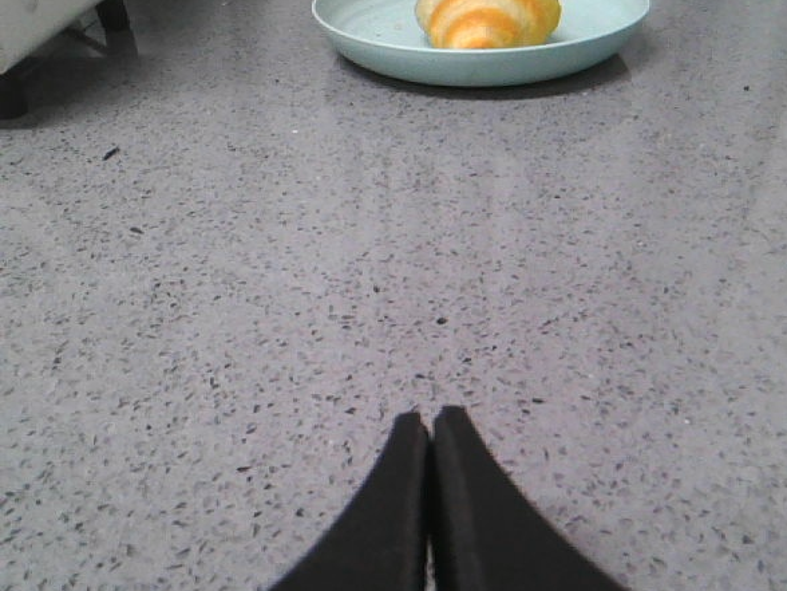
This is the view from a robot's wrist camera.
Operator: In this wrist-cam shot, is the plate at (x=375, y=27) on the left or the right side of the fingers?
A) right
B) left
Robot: B
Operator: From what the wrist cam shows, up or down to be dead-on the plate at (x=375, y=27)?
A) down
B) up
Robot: B
